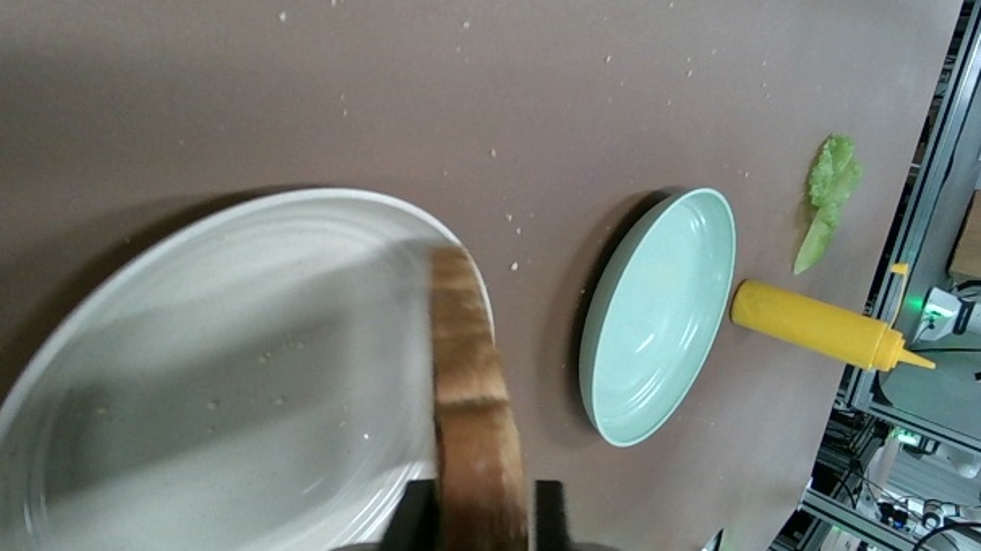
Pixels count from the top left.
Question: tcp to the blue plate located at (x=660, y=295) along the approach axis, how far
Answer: I'd say 33.2 centimeters.

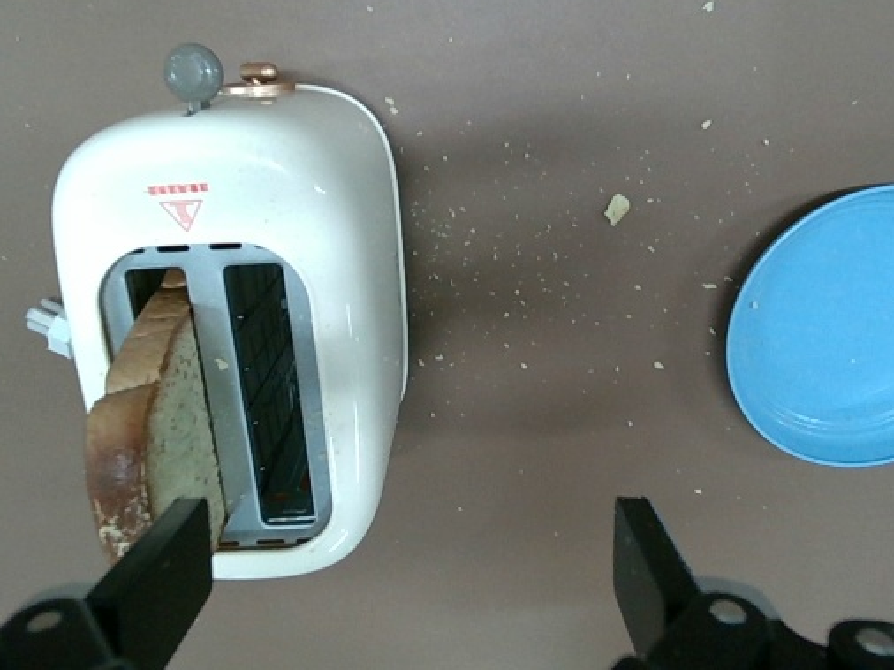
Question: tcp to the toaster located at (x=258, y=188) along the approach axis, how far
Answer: I'd say 11.3 centimeters.

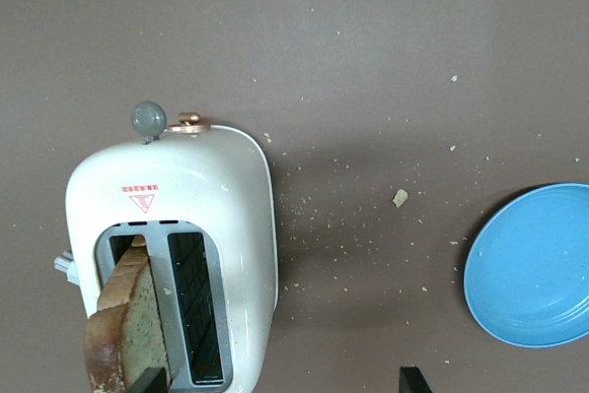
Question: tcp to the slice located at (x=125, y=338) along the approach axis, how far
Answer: I'd say 6.6 centimeters.

